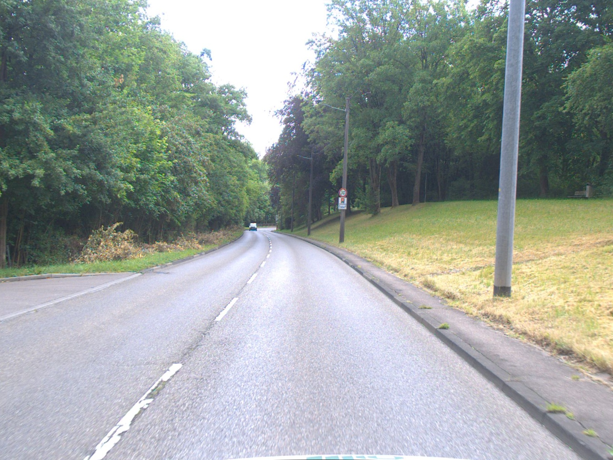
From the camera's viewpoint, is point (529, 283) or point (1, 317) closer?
point (1, 317)

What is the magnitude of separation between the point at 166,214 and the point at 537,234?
22591 millimetres

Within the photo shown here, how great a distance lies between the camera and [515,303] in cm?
1052

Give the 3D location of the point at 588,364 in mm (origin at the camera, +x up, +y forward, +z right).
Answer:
(-1405, 6712, 3093)

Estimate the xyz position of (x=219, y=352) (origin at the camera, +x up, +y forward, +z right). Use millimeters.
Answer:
(-1433, 7617, -1068)

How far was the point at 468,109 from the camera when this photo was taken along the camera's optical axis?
48515 millimetres

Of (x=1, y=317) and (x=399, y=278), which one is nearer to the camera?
(x=1, y=317)

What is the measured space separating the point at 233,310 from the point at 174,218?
29524mm

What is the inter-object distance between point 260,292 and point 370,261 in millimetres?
11356

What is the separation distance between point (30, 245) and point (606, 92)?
26.0 m

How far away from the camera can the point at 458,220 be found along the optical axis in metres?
33.9

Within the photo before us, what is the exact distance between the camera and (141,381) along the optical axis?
243 inches

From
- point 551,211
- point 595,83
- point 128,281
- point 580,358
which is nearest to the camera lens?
point 580,358

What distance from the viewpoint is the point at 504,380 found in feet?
20.0

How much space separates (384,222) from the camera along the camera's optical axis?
52438 mm

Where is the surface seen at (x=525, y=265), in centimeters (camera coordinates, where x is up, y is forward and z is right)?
(-81, 1459, 521)

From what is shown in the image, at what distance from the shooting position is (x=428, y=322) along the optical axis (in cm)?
953

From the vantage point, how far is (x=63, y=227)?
26830 millimetres

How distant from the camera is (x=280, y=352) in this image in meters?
7.53

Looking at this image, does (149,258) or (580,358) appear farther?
(149,258)

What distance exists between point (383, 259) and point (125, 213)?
13.1 m

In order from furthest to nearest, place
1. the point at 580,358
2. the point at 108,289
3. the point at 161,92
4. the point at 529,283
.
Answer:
the point at 161,92
the point at 108,289
the point at 529,283
the point at 580,358

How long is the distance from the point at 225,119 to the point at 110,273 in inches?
2020
